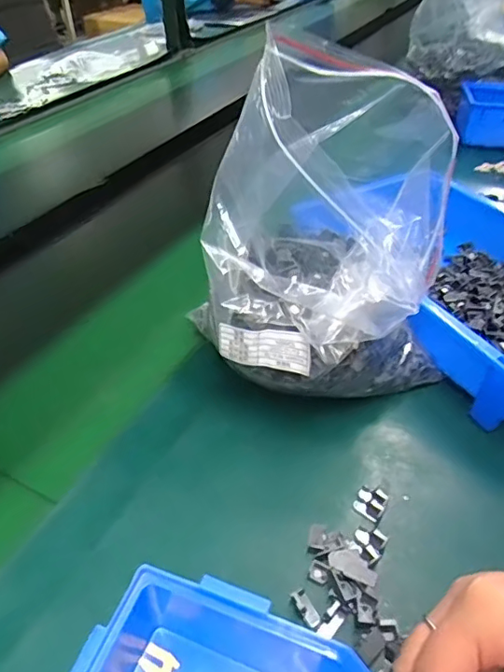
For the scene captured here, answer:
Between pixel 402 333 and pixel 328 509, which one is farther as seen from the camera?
pixel 402 333

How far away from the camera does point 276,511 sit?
381mm

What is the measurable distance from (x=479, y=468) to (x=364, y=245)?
20.4cm

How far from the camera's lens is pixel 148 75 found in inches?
51.32

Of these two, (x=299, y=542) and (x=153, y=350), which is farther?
(x=153, y=350)

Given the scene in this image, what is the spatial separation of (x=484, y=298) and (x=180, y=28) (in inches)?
45.85

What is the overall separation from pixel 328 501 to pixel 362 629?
86 millimetres

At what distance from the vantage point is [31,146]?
107.3 cm

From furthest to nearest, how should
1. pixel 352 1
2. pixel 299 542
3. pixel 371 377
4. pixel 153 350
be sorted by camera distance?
pixel 352 1 → pixel 153 350 → pixel 371 377 → pixel 299 542

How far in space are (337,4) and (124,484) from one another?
2162 mm

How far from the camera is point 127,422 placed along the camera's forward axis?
43.7 cm

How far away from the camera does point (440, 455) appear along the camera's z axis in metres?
0.427

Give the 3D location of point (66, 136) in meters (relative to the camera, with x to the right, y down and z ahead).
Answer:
(-0.412, -0.443, 1.169)

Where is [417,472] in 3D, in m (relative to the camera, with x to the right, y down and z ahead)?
(0.129, 0.107, 0.411)

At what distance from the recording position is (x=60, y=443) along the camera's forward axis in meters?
0.430

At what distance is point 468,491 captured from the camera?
0.406m

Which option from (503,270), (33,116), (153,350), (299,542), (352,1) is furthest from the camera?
(352,1)

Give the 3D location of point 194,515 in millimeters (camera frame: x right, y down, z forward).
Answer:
(-41, 128, 375)

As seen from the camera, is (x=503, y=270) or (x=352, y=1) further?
(x=352, y=1)

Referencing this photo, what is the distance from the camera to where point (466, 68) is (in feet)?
3.073

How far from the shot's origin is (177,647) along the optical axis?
1.016 feet

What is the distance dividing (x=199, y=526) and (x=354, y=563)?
0.108m

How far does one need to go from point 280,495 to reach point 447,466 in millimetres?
140
